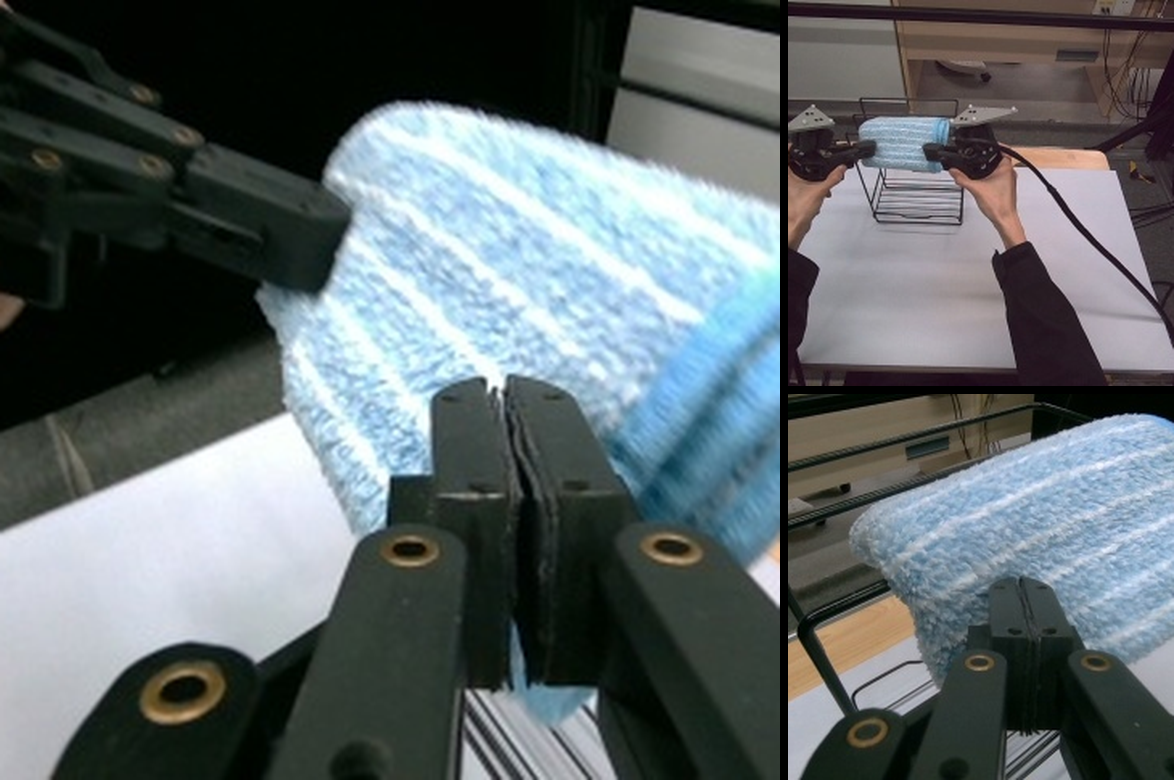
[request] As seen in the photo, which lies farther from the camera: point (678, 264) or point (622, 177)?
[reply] Comparing point (622, 177) and point (678, 264), the more distant object is point (622, 177).
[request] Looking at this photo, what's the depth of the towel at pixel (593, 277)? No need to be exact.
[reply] The camera depth at the towel at pixel (593, 277) is 135 millimeters.
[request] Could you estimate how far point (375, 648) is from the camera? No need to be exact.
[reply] The range from the camera to point (375, 648) is 56 millimeters.
